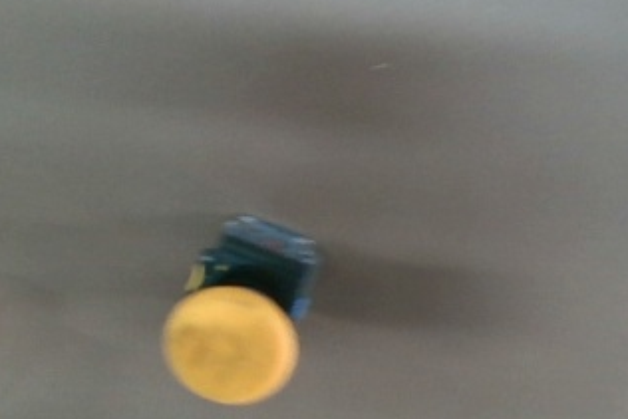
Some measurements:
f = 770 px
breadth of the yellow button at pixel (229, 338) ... 4 cm
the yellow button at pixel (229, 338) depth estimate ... 23 cm
